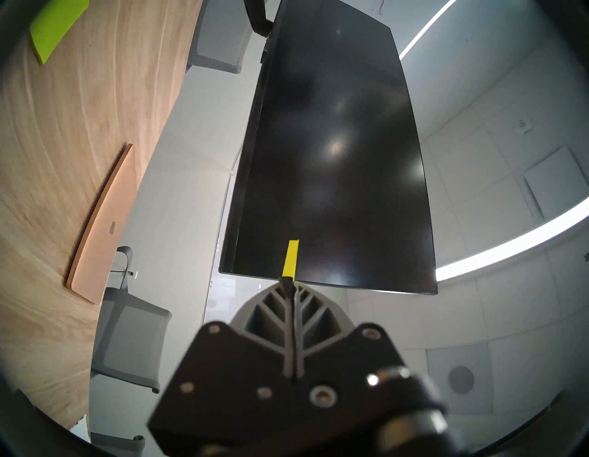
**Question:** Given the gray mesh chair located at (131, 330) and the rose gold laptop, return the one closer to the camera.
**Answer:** rose gold laptop

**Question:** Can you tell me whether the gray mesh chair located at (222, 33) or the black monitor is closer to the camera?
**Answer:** black monitor

